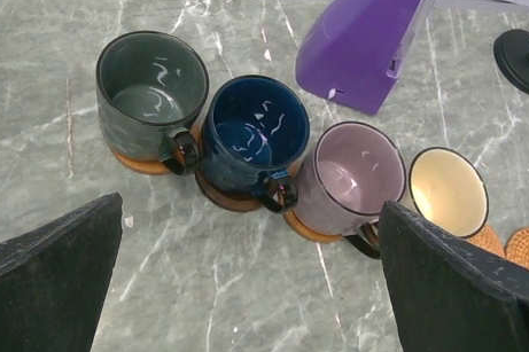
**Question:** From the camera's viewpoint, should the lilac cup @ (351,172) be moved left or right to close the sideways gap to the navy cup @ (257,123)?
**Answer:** left

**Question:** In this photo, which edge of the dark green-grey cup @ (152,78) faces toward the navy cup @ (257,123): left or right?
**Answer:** right

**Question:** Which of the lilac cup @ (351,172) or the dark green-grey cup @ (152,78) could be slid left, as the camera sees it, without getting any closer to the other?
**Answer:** the dark green-grey cup

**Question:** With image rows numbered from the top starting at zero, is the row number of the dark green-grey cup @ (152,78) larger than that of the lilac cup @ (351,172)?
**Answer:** no

